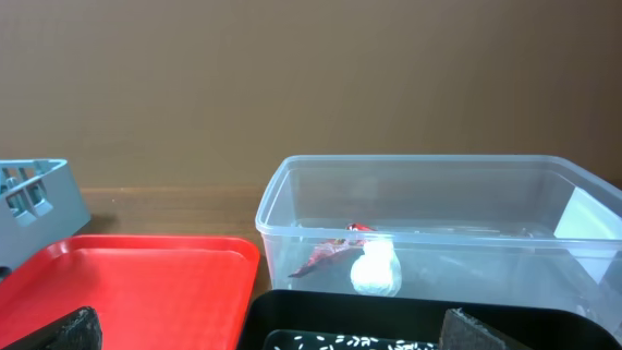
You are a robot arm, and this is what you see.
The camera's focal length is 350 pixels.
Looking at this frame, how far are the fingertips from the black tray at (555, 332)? 30.1 centimeters.
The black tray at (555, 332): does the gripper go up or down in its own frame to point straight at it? Down.
